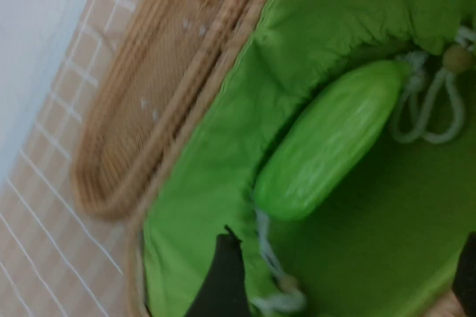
### I'm about to grab the gourd at (326, 141). How wide is it?
About 0.043 meters, judging by the image.

### Estimate how far from the lens the gourd at (326, 141) is.
Maybe 0.226 meters.

### How long does the gourd at (326, 141) measure from end to end?
Approximately 0.113 meters.

